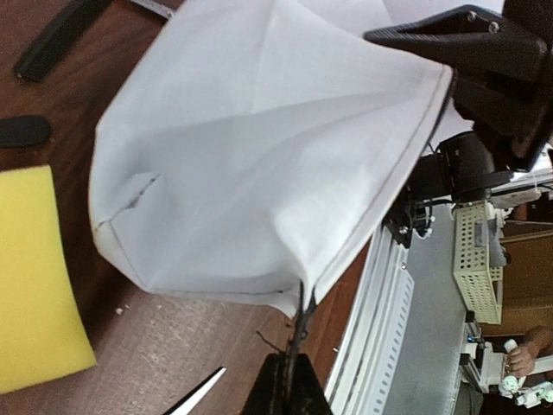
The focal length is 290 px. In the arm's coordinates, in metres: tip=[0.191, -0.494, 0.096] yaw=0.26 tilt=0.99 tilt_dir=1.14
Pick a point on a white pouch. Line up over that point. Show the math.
White pouch: pixel (225, 176)
Where the gripper would land: (184, 336)
Error right in the picture ≈ -0.018 m (as if seen from straight overhead; perspective puts the point's pixel right of the landing spot)
Error up in the picture ≈ 0.072 m
Picture right, in the arm's axes = (cos(yaw), sin(yaw)) = (cos(0.26), sin(0.26)) = (0.966, 0.257)
Picture up, in the arm's axes = (-sin(yaw), cos(yaw)) = (-0.257, 0.966)
Move = error right × picture right + error up × picture up = -0.018 × (0.966, 0.257) + 0.072 × (-0.257, 0.966) = (-0.036, 0.065) m
Target = tip + move = (0.191, -0.494) + (-0.036, 0.065) = (0.155, -0.429) m
Distance to move = √((-0.036)² + 0.065²) = 0.074 m
Lined up before the move (within 0.02 m)? 0.074 ≥ 0.02, so no
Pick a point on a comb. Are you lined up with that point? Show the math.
Comb: pixel (72, 22)
Where the gripper would land: (184, 336)
Error right in the picture ≈ -0.113 m
Error up in the picture ≈ 0.173 m
Picture right, in the arm's axes = (cos(yaw), sin(yaw)) = (cos(0.26), sin(0.26)) = (0.966, 0.257)
Picture up, in the arm's axes = (-sin(yaw), cos(yaw)) = (-0.257, 0.966)
Move = error right × picture right + error up × picture up = -0.113 × (0.966, 0.257) + 0.173 × (-0.257, 0.966) = (-0.154, 0.138) m
Target = tip + move = (0.191, -0.494) + (-0.154, 0.138) = (0.037, -0.356) m
Distance to move = √((-0.154)² + 0.138²) = 0.207 m
Lined up (within 0.02 m)? 0.207 ≥ 0.02, so no
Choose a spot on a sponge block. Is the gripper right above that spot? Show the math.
Sponge block: pixel (45, 346)
Where the gripper would land: (184, 336)
Error right in the picture ≈ -0.078 m
Error up in the picture ≈ -0.002 m
Picture right, in the arm's axes = (cos(yaw), sin(yaw)) = (cos(0.26), sin(0.26)) = (0.966, 0.257)
Picture up, in the arm's axes = (-sin(yaw), cos(yaw)) = (-0.257, 0.966)
Move = error right × picture right + error up × picture up = -0.078 × (0.966, 0.257) + (-0.002) × (-0.257, 0.966) = (-0.075, -0.022) m
Target = tip + move = (0.191, -0.494) + (-0.075, -0.022) = (0.116, -0.516) m
Distance to move = √((-0.075)² + (-0.022)²) = 0.078 m
Lined up (within 0.02 m)? 0.078 ≥ 0.02, so no
